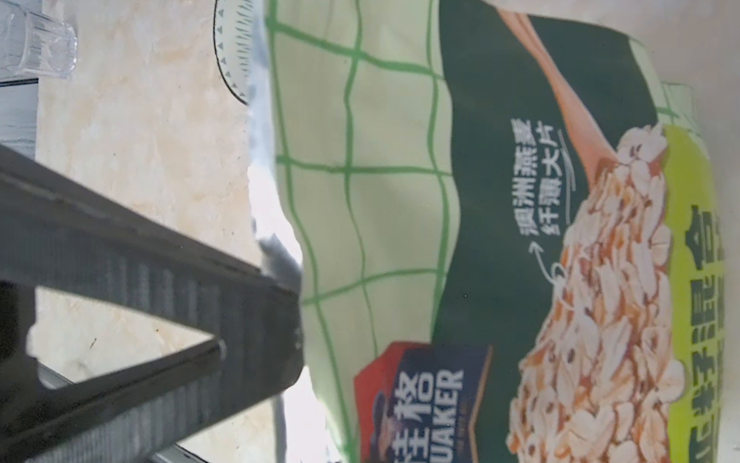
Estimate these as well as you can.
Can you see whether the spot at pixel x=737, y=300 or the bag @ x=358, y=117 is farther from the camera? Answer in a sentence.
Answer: The spot at pixel x=737, y=300 is further.
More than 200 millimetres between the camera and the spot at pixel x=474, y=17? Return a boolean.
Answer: False
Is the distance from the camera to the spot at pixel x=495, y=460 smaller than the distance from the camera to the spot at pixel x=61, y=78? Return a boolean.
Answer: True
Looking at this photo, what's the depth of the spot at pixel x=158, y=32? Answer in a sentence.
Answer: Its depth is about 469 millimetres.
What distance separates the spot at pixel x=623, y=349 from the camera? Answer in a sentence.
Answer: The depth is 127 millimetres.
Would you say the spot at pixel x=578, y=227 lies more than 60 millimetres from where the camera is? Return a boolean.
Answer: True
